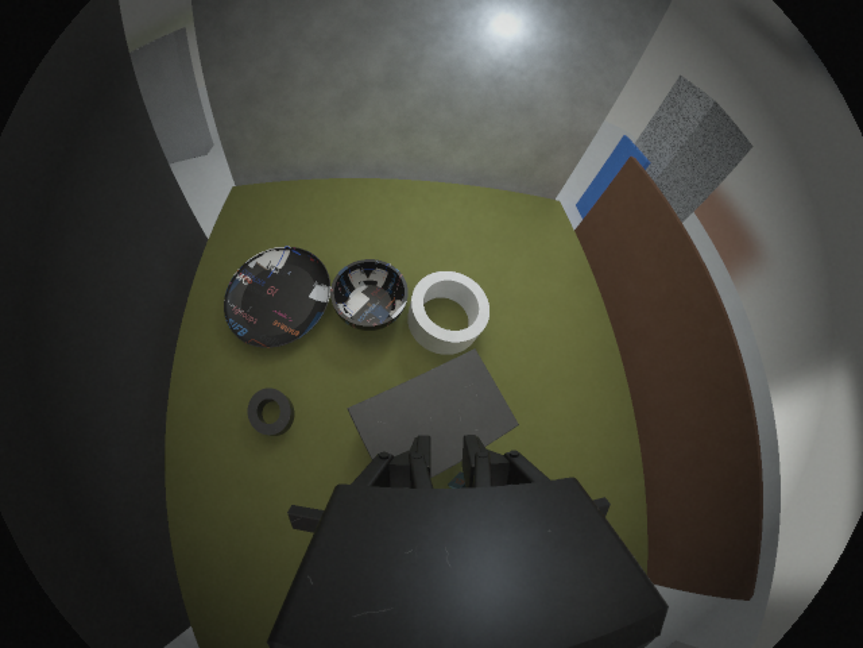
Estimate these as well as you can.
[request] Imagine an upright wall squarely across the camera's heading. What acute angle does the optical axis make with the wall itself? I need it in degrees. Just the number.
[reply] 27
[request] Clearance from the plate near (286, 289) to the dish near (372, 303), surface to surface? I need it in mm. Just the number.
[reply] 8
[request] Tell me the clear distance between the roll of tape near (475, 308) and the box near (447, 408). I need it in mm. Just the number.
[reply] 53
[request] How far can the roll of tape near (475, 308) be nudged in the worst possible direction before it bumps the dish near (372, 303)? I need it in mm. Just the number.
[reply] 5
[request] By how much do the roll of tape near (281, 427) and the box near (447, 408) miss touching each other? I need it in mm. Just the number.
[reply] 86
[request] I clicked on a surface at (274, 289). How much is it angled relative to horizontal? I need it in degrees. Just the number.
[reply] 0
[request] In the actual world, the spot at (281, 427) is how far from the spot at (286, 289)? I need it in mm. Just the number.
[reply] 202
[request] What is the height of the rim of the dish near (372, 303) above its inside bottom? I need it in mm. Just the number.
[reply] 38
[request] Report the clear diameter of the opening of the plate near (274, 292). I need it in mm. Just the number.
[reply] 166
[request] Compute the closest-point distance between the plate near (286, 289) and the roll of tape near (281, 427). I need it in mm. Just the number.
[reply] 55
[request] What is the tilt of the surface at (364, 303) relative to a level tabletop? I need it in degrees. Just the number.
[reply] 0
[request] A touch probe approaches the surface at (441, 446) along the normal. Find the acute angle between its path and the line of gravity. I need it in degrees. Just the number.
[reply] 0
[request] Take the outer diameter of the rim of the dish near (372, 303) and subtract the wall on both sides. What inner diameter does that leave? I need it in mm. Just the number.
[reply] 94
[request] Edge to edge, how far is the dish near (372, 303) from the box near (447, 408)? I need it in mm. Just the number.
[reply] 100
